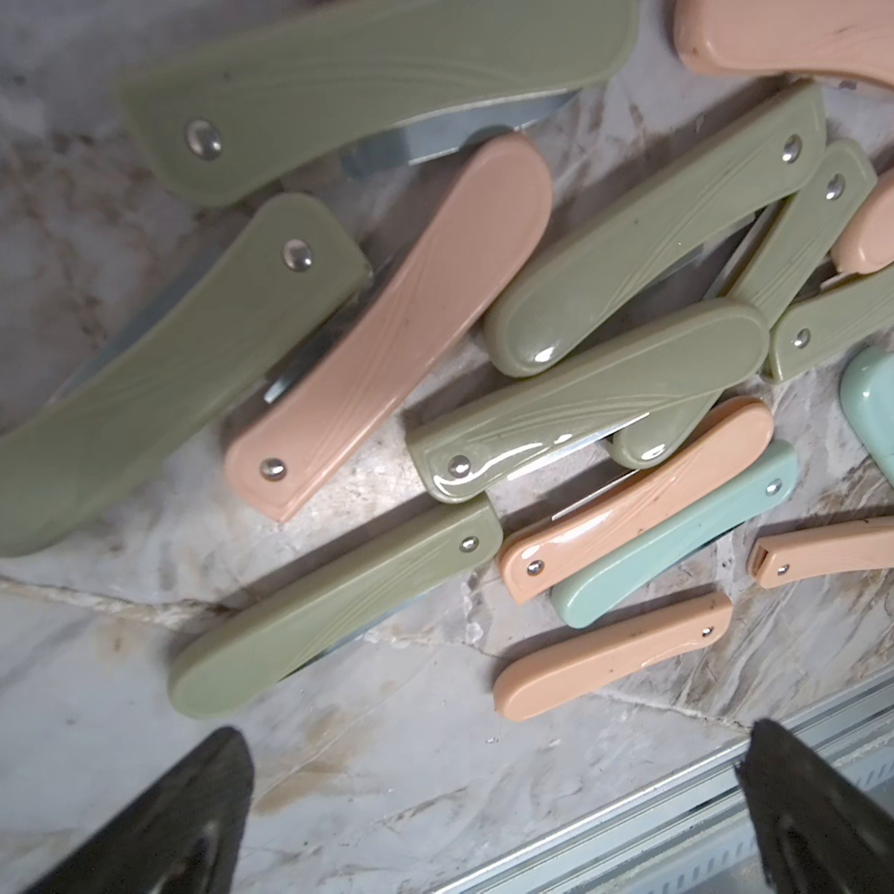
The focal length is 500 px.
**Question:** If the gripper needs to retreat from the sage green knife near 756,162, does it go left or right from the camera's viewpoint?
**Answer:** left

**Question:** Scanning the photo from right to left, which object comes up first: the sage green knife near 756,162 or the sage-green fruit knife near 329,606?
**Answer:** the sage green knife

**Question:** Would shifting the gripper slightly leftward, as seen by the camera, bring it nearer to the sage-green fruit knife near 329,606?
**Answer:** yes

